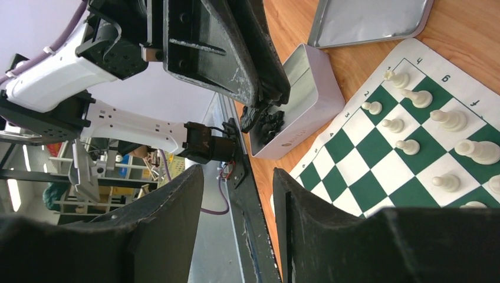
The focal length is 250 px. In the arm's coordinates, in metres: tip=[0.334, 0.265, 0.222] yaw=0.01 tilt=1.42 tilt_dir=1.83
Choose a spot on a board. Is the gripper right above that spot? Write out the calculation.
Board: at (359, 173)
Going straight down, the gripper lands at: (425, 199)
Offset right in the image: about -0.067 m
Offset up in the image: about 0.043 m
Image right, in the arm's axes = (cos(yaw), sin(yaw)) = (cos(0.01), sin(0.01)) = (1.000, 0.010)
Image up, in the arm's axes = (-sin(yaw), cos(yaw)) = (-0.010, 1.000)
Move = offset right * image right + offset up * image up = -0.067 * (1.000, 0.010) + 0.043 * (-0.010, 1.000) = (-0.067, 0.042) m
Goal = tip + move = (0.334, 0.265) + (-0.067, 0.042) = (0.267, 0.307) m
Length of the move = sqrt((-0.067)^2 + 0.042^2) = 0.079 m
Lined up (within 0.02 m)? 0.079 >= 0.02, so no
